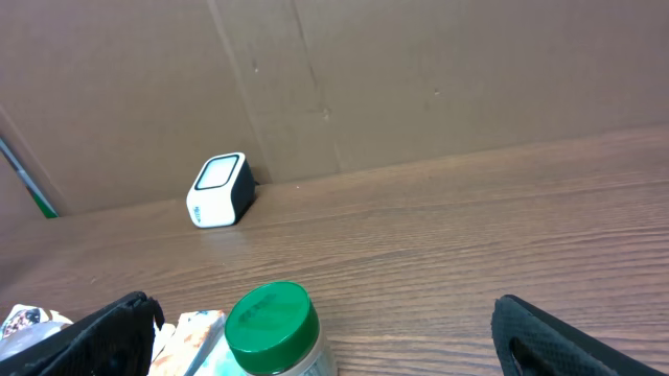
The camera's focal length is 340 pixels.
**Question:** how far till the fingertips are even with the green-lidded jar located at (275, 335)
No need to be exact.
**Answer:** 0.09m along the approach axis.

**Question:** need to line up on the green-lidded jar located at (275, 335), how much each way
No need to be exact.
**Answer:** I'd say 0.04m to the left and 0.11m down.

